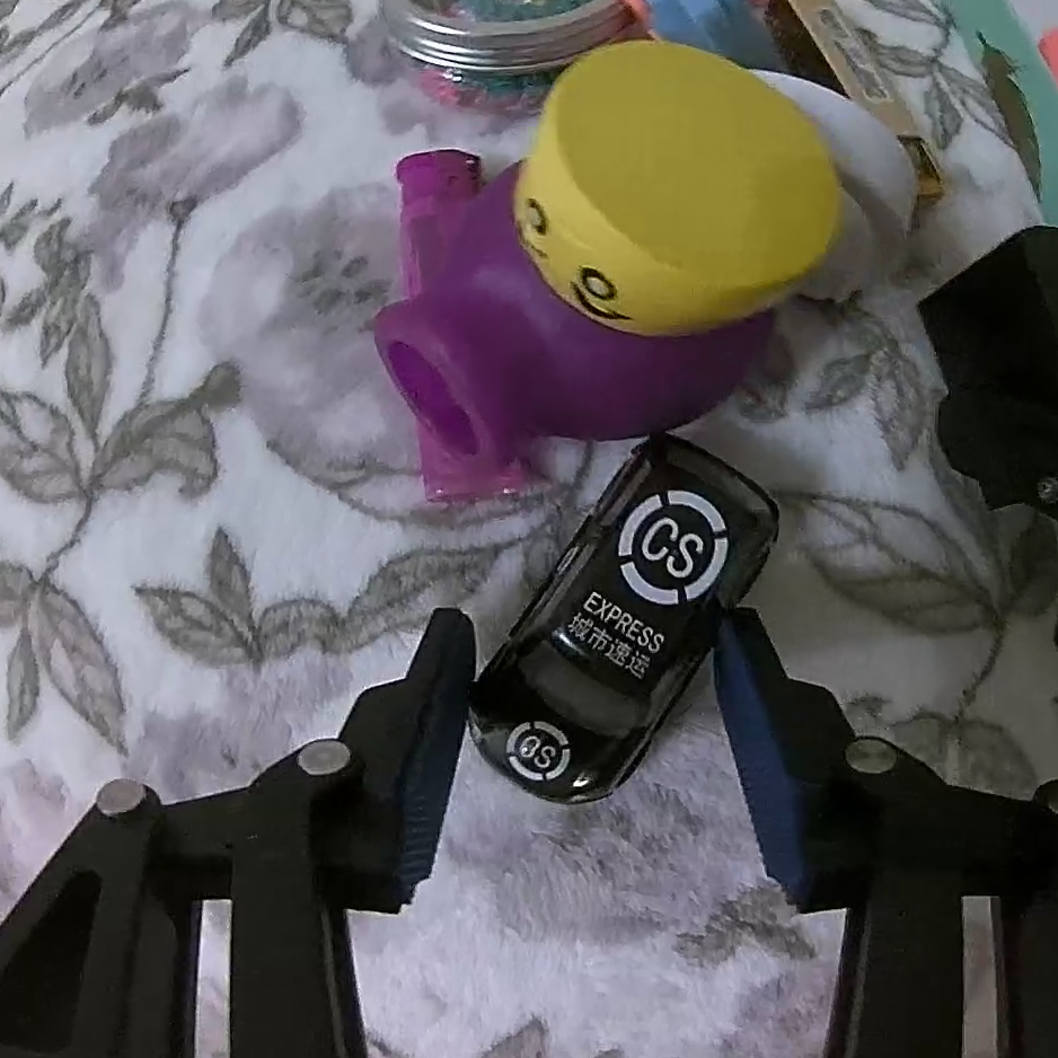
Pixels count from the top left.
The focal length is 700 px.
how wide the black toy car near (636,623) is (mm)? ~29 millimetres
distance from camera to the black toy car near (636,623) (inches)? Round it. ~4 inches
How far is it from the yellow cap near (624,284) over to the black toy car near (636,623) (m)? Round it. ~0.05 metres
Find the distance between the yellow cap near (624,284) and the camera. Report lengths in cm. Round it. ~8 centimetres
